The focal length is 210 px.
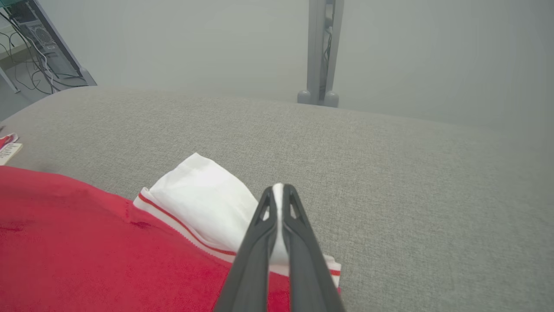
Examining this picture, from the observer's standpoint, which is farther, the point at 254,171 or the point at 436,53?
the point at 436,53

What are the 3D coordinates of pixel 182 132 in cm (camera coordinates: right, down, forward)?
(-12.6, -3.0, 28.9)

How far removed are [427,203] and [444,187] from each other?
0.110ft

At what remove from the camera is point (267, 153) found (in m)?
0.252

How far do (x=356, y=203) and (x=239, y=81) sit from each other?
584 millimetres

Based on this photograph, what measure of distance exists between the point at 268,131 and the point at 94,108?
1.053 ft

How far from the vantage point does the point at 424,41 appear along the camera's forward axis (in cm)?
44.6

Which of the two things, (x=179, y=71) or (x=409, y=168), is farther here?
(x=179, y=71)

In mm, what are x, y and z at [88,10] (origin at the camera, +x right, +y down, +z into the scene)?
(-613, -470, 661)

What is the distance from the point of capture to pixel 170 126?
303 millimetres

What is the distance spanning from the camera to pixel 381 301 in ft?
0.478

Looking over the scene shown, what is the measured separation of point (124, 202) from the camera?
17.6cm

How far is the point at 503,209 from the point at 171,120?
1.315 feet

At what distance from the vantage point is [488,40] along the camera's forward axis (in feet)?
1.326

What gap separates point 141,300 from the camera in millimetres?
142

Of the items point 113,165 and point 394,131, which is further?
point 394,131

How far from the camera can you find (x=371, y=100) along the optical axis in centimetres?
58.7

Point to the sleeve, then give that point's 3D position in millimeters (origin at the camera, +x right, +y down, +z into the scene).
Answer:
(203,190), at (-44, 21, 128)
